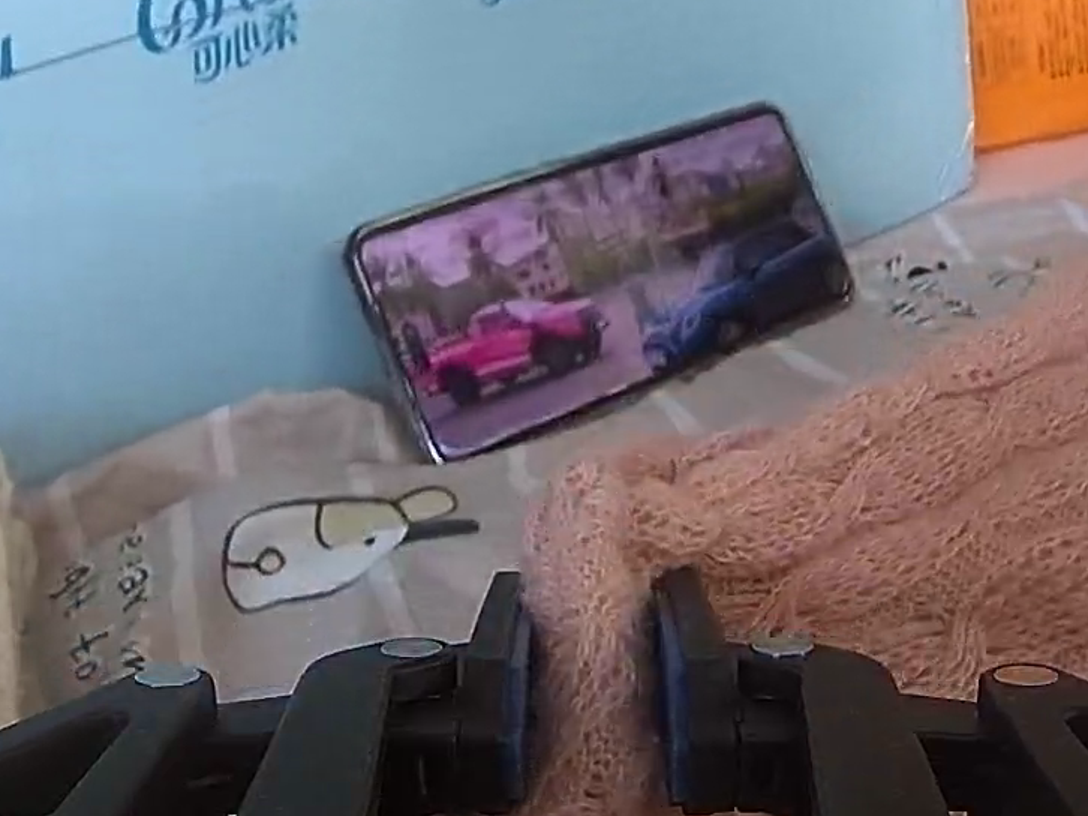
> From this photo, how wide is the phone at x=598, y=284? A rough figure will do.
8 centimetres
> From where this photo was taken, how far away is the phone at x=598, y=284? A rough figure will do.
34 centimetres
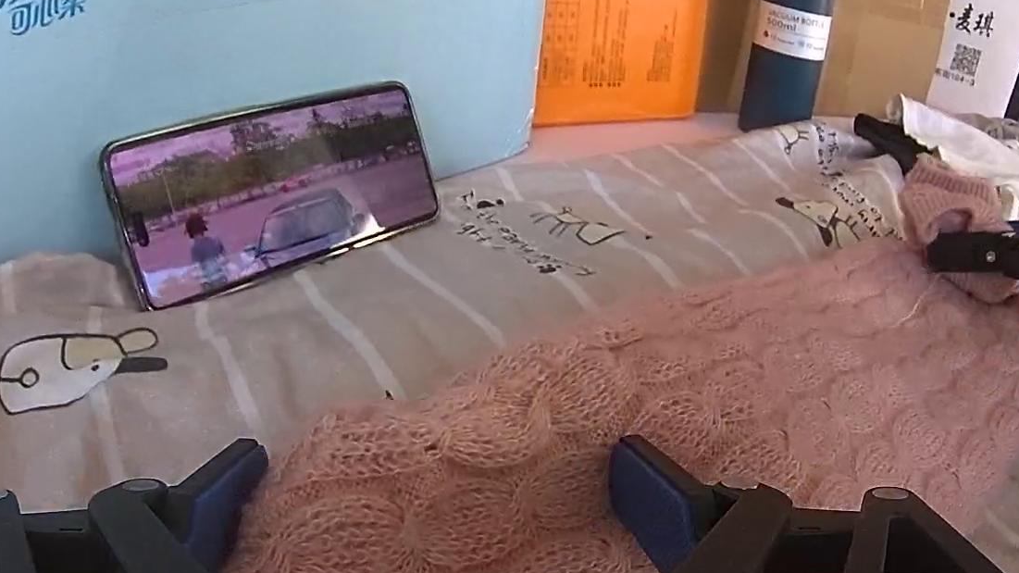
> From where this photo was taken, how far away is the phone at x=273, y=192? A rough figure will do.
30 centimetres
